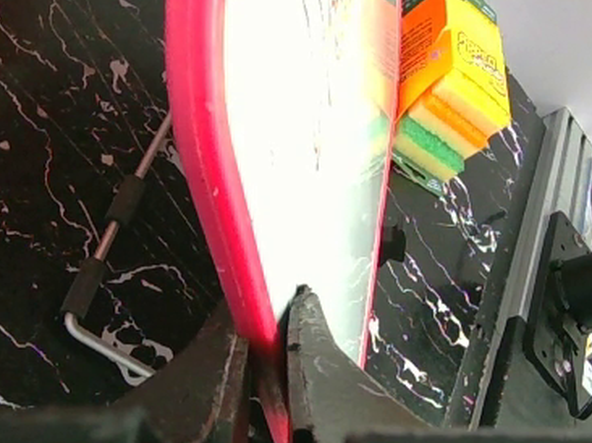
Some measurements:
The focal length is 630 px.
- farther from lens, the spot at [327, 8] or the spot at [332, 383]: the spot at [327, 8]
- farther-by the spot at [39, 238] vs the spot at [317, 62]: 110 millimeters
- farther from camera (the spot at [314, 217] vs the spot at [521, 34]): the spot at [521, 34]
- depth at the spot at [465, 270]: 485 millimeters
